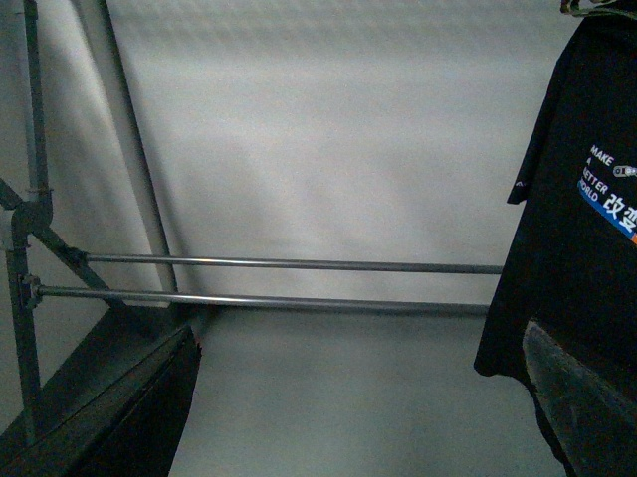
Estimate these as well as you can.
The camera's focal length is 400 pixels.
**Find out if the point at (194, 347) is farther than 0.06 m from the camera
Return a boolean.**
true

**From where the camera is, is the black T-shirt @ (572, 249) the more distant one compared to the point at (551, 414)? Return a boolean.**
true

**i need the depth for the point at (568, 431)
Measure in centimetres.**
8.4

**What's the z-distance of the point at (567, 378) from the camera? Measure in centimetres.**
8.3

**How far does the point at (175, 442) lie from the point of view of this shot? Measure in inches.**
3.5

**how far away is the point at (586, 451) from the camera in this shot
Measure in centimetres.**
7.6

